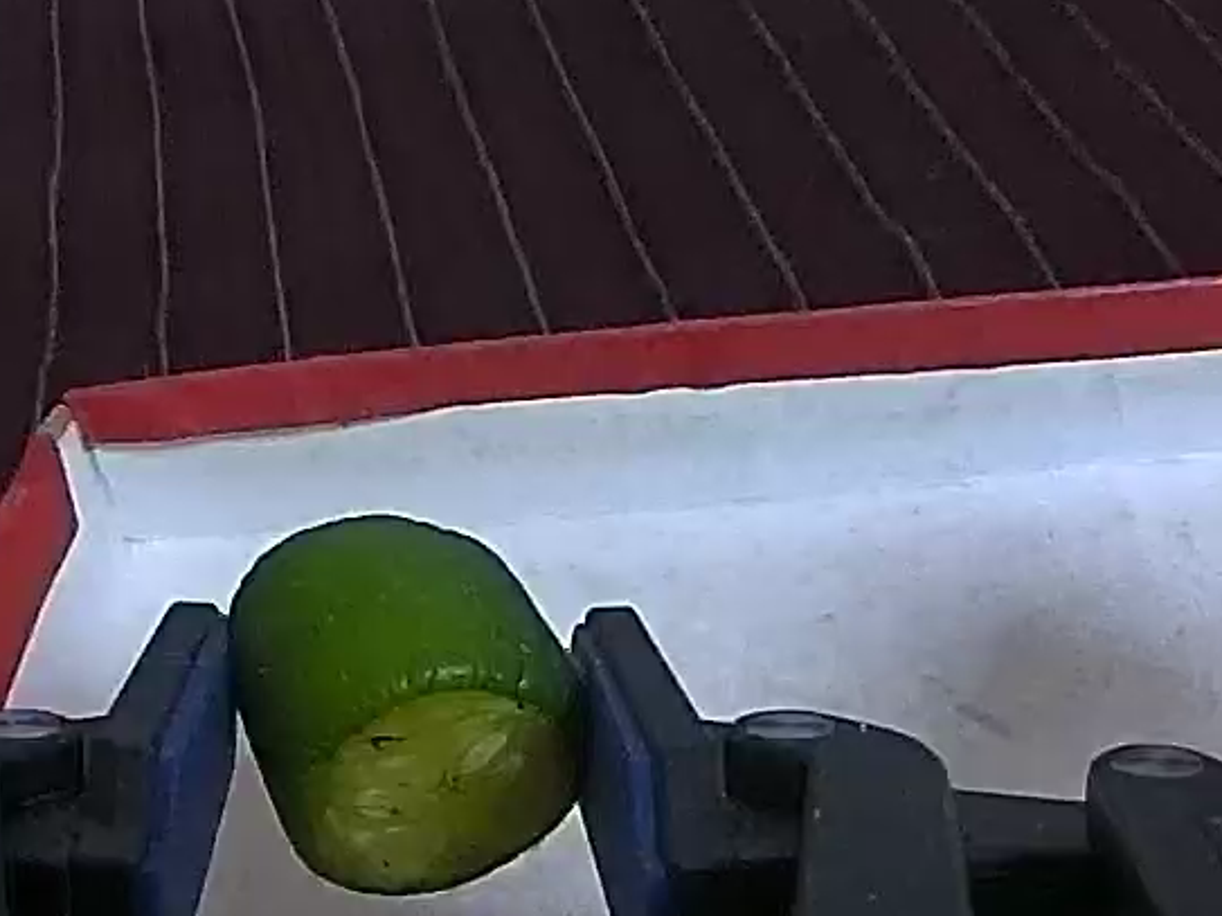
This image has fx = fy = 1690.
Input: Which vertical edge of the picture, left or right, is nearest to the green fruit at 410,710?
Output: left
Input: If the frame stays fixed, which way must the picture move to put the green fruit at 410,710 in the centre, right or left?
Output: right
